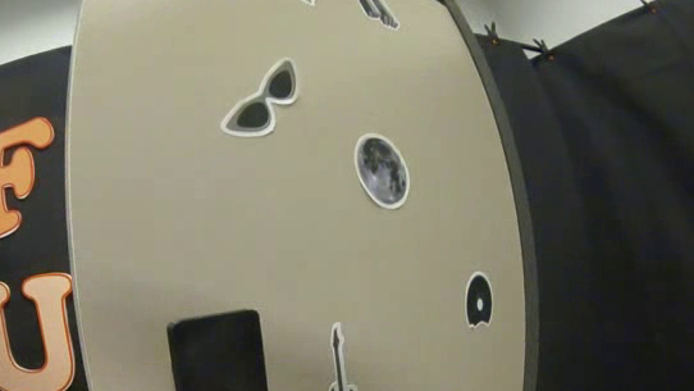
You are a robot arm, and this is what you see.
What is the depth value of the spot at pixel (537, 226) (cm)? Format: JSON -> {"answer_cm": 97.3}
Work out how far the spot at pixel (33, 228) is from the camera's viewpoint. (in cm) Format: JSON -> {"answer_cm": 64.7}
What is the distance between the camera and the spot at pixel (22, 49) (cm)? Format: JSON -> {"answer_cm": 83.9}
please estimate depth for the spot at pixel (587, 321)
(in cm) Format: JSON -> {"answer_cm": 87.4}
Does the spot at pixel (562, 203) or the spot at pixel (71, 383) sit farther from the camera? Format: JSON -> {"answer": "spot at pixel (562, 203)"}
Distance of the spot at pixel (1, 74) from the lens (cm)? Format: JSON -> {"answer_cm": 77.0}
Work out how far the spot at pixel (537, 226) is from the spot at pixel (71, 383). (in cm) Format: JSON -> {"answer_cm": 110.3}
